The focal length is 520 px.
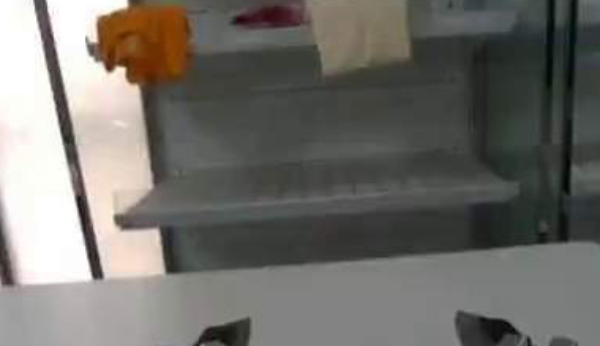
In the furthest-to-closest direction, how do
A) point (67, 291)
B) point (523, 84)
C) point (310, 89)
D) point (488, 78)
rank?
point (310, 89), point (488, 78), point (523, 84), point (67, 291)

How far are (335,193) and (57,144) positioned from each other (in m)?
1.083

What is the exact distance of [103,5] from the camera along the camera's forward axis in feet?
5.528

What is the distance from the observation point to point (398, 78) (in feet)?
4.746

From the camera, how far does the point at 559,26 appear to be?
96.3 centimetres

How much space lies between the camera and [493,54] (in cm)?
126.5

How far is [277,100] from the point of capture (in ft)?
4.852

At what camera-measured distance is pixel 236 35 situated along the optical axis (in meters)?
1.125

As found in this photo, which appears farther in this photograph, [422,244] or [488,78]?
[422,244]

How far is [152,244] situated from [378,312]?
1.445m

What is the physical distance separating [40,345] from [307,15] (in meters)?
0.833

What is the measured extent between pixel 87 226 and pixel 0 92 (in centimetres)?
94.6

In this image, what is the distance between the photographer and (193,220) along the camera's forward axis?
1.166 m

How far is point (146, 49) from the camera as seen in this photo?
1.104 metres

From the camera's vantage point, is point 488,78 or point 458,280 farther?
point 488,78

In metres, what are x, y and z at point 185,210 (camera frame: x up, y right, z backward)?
(-0.086, -0.250, -1.177)

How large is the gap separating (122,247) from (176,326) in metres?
1.421

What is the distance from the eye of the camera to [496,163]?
130.2 cm

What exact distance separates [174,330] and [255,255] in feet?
3.437

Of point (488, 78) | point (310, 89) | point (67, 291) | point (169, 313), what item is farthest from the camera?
point (310, 89)

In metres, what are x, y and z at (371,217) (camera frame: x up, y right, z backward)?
(-0.128, 0.209, -1.493)

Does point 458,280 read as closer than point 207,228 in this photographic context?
Yes

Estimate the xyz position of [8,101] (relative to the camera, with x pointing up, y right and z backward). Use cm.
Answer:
(22.5, -94.1, -179.7)
